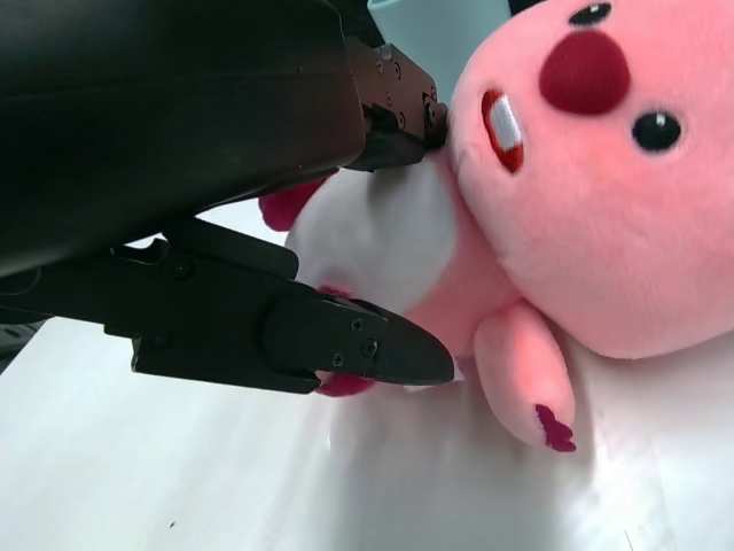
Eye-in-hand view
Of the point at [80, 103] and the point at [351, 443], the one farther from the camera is the point at [351, 443].
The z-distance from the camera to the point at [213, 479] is 0.208 meters.
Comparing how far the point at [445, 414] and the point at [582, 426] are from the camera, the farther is the point at [445, 414].
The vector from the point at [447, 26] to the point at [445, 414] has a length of 0.211 meters.
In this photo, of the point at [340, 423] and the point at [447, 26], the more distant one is the point at [447, 26].
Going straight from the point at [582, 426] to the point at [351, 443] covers 0.089 meters.
